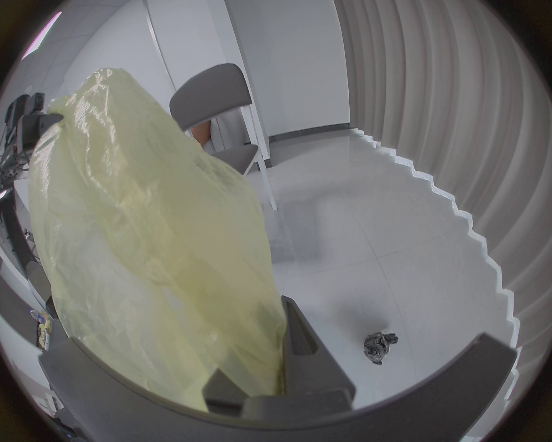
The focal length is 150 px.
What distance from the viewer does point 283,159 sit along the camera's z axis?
142.5 cm

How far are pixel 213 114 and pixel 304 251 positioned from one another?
2.435ft

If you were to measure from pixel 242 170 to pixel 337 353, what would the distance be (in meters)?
0.705

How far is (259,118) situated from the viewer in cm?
107.9

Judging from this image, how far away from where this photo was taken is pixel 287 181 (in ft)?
3.742

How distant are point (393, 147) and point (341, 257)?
1.281 m

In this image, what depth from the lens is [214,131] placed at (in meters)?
1.026

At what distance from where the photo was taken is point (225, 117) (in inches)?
38.79

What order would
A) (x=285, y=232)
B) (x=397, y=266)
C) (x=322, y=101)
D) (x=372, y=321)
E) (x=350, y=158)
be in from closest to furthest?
(x=372, y=321)
(x=397, y=266)
(x=285, y=232)
(x=350, y=158)
(x=322, y=101)

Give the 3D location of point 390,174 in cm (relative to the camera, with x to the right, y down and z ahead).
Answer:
(88.3, -36.2, 93.9)

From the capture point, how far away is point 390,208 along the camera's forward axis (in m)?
0.737

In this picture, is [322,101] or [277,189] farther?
[322,101]

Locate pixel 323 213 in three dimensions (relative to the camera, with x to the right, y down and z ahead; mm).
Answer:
(275, -42, 831)

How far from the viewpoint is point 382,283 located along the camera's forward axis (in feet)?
1.652

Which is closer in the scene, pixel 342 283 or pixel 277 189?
pixel 342 283

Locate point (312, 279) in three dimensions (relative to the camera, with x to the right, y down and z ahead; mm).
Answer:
(155, 248, 601)

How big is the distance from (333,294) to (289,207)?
564mm

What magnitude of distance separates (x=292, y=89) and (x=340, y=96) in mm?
617

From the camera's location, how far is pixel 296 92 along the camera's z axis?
4.572ft

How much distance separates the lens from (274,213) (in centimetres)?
92.3

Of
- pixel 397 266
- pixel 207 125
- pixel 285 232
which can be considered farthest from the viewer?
pixel 207 125

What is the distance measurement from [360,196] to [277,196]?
55.1cm

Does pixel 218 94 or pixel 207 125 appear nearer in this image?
pixel 218 94
